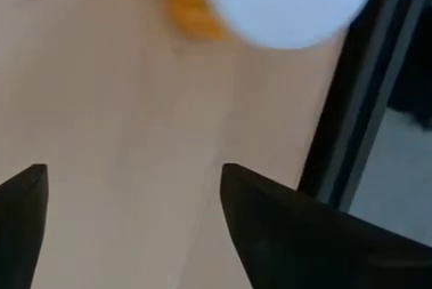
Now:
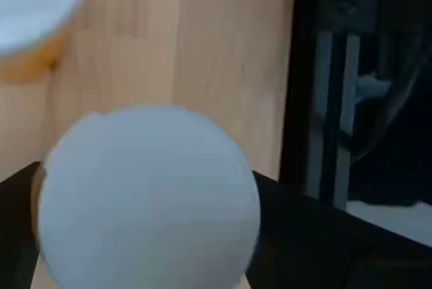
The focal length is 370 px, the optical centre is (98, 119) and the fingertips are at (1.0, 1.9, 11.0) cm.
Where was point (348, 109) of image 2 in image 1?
out of view
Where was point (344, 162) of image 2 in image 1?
[418, 3]
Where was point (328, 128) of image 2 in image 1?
out of view
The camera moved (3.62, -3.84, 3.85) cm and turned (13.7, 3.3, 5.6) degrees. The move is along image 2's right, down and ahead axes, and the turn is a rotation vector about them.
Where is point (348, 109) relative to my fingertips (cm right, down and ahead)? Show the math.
In image 1: out of view, so can't triangulate
Depth ≈ 14.5 cm
Right of the camera = (x - centre x) * depth / focal length = (348 - 98) * 14.5 / 370 = 9.8 cm
Down from the camera = (y - centre y) * depth / focal length = (109 - 119) * 14.5 / 370 = -0.4 cm
Offset = (right, down, depth) - fingertips = (9.8, -0.4, 14.5) - (1.0, 1.9, 11.0) = (8.8, -2.3, 3.5) cm
Between the fingers? no
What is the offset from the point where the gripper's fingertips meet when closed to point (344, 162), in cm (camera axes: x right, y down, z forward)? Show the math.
In image 1: (418, 3)
Lens distortion: small
With the camera's turn undone = (418, 3) rotated by (-13.7, -3.3, -5.6) degrees = (360, 71)
Parallax in y = 71 - 162 = -91 px
Pixels from centre = 71 - 119 = -48 px
Depth = (focal length * move down - pixels from centre * move ahead) / parallax = (370 * (-3.84) - (-48) * 3.85) / (-91) = (-1420.8 - (-184.8)) / (-91) = -1236 / (-91) = 13.6 cm
Right of the camera ≈ 9.2 cm
Down from the camera ≈ 1.6 cm
Offset = (right, down, depth) - fingertips = (9.2, 1.6, 13.6) - (1.0, 1.9, 11.0) = (8.2, -0.3, 2.6) cm
Between the fingers? no
